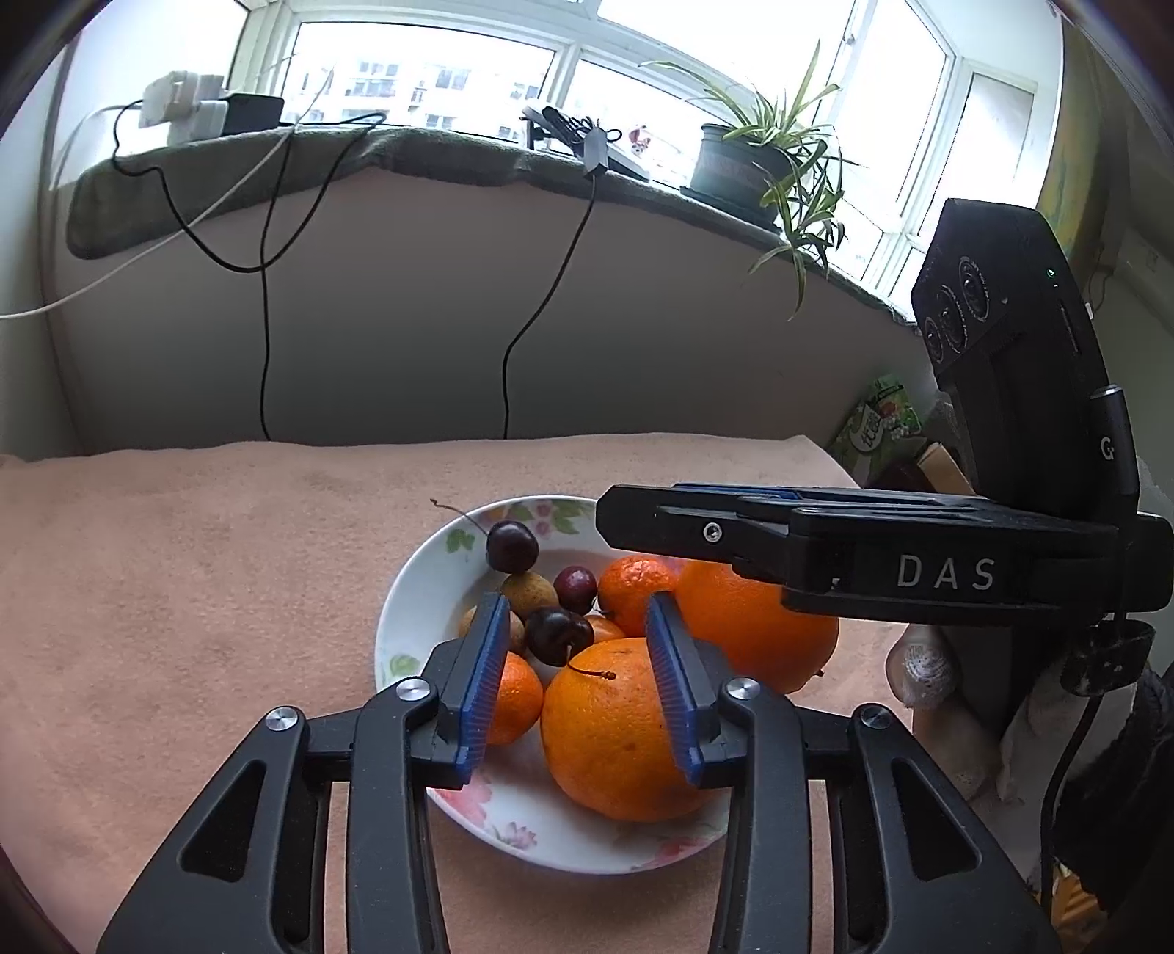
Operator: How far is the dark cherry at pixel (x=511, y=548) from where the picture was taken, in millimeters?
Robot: 187
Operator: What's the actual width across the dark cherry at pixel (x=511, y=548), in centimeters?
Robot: 2.2
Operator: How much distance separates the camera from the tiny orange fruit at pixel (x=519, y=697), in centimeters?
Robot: 13.8
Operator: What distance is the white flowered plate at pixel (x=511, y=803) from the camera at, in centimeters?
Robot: 12.6
